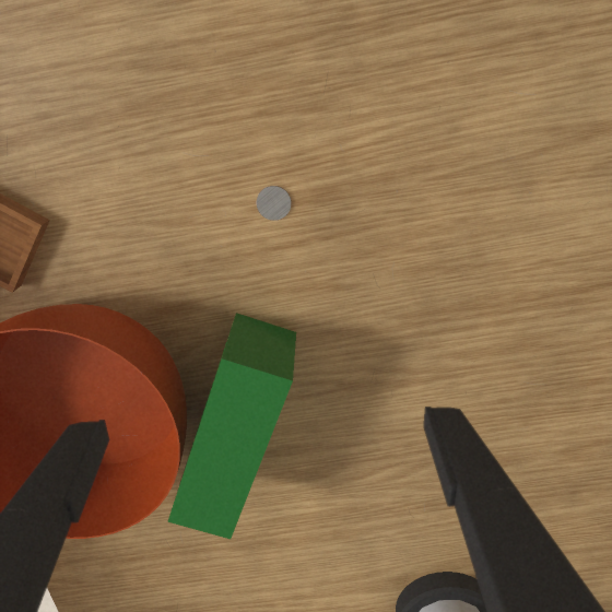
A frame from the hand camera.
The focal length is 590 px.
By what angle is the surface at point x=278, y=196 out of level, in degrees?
0

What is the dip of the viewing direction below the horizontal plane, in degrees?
67

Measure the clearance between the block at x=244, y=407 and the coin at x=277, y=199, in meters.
0.076

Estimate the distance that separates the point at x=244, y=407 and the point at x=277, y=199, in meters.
0.141

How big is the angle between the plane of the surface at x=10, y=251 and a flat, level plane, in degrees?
0

